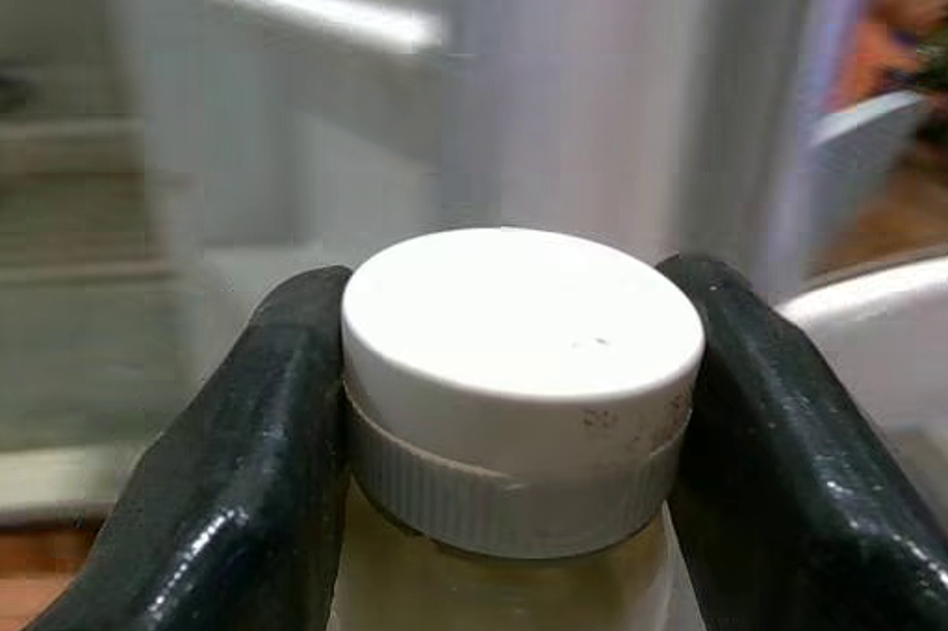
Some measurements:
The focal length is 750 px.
### How wide does the hand have to open to take the white cap in cm?
About 3cm.

### How far back from the lens is the white cap in cm?
Close to 7cm.

